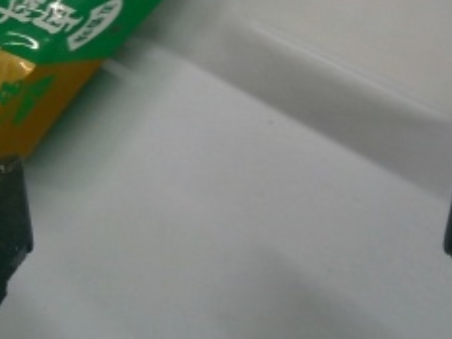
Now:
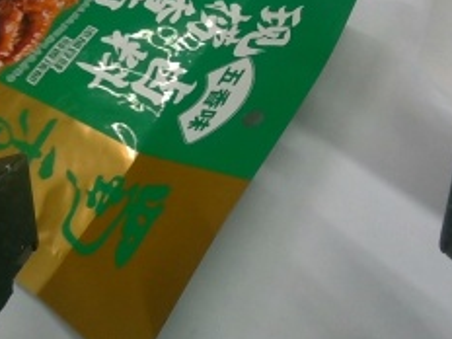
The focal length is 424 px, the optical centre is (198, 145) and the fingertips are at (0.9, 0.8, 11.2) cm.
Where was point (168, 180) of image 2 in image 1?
[53, 74]
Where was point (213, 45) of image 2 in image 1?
out of view
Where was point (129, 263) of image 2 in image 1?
[19, 123]
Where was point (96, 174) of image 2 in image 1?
[2, 80]
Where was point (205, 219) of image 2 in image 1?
[76, 88]
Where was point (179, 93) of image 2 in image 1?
[69, 25]
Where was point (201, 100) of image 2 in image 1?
[84, 25]
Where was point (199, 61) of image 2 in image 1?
[86, 3]
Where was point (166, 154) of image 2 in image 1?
[55, 60]
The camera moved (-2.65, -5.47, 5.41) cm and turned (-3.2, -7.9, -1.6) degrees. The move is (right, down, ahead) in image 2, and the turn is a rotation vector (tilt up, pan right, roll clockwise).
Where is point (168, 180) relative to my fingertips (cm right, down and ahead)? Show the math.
Match in image 1: (53, 74)
Lens distortion: small
With the camera's turn undone = (53, 74) rotated by (3.2, 7.9, 1.6) degrees = (117, 49)
Shift in y = 49 - 180 = -131 px
Pixels from centre = 49 - 145 = -96 px
Depth = (focal length * move down - pixels from centre * move ahead) / shift = (424 * (-5.47) - (-96) * 5.41) / (-131) = (-2319.28 - (-519.36)) / (-131) = -1799.92 / (-131) = 13.7 cm
Right of the camera = (x - centre x) * depth / focal length = (168 - 198) * 13.7 / 424 = -1.0 cm
Down from the camera = (y - centre y) * depth / focal length = (180 - 145) * 13.7 / 424 = 1.1 cm
From the fingertips = (right, down, depth) - fingertips = (-1.0, 1.1, 13.7) - (0.9, 0.8, 11.2) = (-1.9, 0.3, 2.5) cm
Between the fingers? no
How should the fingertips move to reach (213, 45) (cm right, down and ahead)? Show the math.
Match in image 1: out of view, so can't triangulate
Depth: about 17.3 cm
Right of the camera = (x - centre x) * depth / focal length = (213 - 198) * 17.3 / 424 = 0.6 cm
Down from the camera = (y - centre y) * depth / focal length = (45 - 145) * 17.3 / 424 = -4.1 cm
From the fingertips = (right, down, depth) - fingertips = (0.6, -4.1, 17.3) - (0.9, 0.8, 11.2) = (-0.3, -4.9, 6.1) cm
Between the fingers? no
